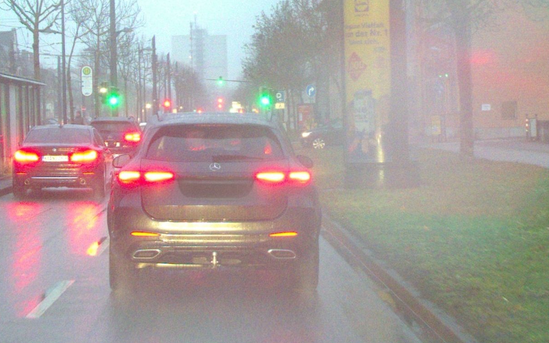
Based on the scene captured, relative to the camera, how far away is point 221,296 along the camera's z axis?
1289 centimetres

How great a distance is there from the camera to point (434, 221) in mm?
20498

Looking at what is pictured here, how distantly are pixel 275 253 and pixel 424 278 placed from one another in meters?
1.70

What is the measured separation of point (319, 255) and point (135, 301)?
155 cm

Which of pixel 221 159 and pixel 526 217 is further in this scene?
pixel 526 217

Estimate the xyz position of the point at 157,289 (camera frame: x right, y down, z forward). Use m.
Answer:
(-0.96, 0.96, 12.86)

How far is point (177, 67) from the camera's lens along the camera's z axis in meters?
12.9

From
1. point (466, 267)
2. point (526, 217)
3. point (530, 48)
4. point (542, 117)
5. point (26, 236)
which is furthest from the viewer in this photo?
point (530, 48)

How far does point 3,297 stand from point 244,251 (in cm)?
203

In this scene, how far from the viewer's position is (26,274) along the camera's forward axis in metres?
12.7

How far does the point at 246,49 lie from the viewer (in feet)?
42.4

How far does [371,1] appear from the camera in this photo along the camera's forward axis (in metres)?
30.7

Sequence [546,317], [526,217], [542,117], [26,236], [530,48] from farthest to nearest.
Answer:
1. [530,48]
2. [542,117]
3. [526,217]
4. [26,236]
5. [546,317]

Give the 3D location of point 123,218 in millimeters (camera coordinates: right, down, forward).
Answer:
(-1231, 387, 12803)

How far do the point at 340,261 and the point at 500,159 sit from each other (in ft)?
83.1

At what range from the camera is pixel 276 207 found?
12.9 meters

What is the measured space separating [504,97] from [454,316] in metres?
66.4

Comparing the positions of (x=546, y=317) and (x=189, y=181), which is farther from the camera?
(x=189, y=181)

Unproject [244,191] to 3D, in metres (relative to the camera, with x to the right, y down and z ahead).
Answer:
(-0.25, 0.17, 12.94)

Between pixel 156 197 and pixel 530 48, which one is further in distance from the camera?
pixel 530 48

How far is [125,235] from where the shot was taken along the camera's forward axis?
1286 centimetres

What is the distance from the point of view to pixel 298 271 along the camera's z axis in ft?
42.3

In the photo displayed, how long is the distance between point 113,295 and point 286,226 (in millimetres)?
1518
